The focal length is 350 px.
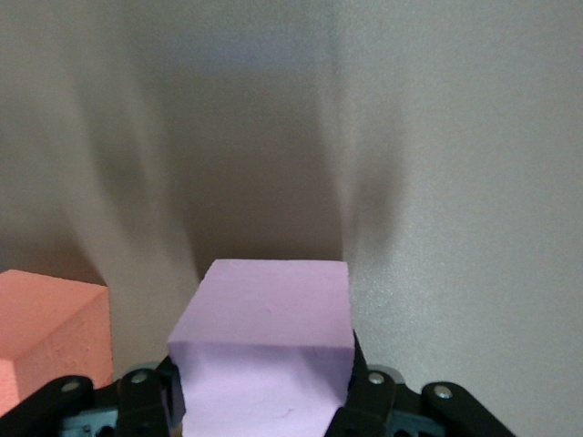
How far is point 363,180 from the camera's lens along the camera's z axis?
0.162 meters

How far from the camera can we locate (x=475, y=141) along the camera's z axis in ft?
0.498

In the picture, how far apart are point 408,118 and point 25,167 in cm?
18.8

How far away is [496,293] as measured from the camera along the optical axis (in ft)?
0.565

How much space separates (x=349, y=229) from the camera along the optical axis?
0.170m

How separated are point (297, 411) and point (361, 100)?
0.125 meters

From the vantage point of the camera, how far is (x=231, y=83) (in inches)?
6.08

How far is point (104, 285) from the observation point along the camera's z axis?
0.194m

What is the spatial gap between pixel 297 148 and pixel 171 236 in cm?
7.9

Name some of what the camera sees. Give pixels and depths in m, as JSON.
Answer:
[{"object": "pink block", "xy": [265, 332], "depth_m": 0.120}, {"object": "orange block", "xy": [50, 332], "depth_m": 0.157}]

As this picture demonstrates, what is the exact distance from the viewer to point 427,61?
14.4cm

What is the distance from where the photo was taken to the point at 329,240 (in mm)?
173

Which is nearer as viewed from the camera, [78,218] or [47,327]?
[47,327]

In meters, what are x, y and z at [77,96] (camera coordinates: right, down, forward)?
(-0.101, -0.059, 0.163)

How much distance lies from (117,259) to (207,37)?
12.1cm

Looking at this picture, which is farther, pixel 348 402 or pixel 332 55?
pixel 332 55

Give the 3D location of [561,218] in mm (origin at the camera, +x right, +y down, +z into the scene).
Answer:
(121, -2, 158)
